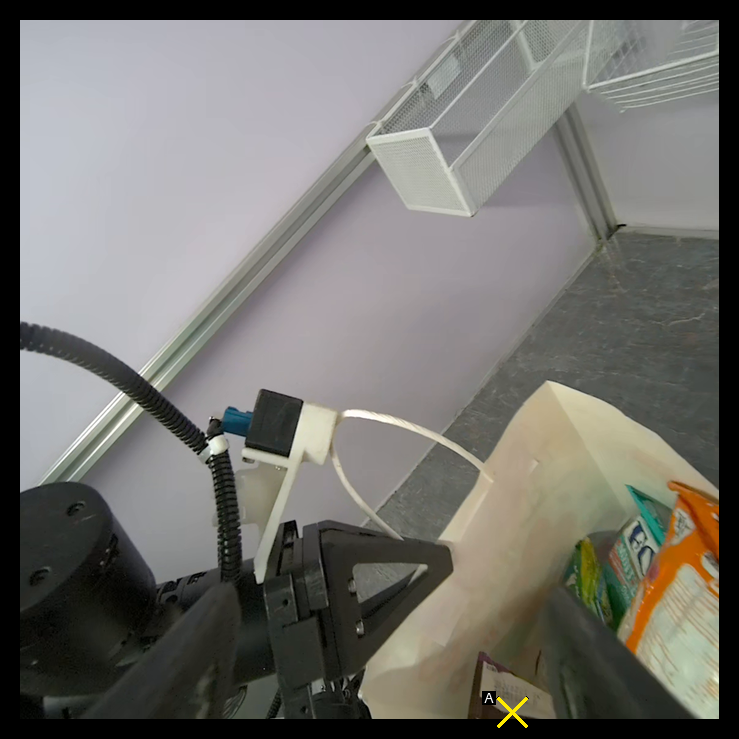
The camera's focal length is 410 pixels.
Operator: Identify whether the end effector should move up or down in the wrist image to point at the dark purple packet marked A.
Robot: down
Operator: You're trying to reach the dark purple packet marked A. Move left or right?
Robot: right
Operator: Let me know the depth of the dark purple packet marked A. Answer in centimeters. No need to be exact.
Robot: about 26 centimeters
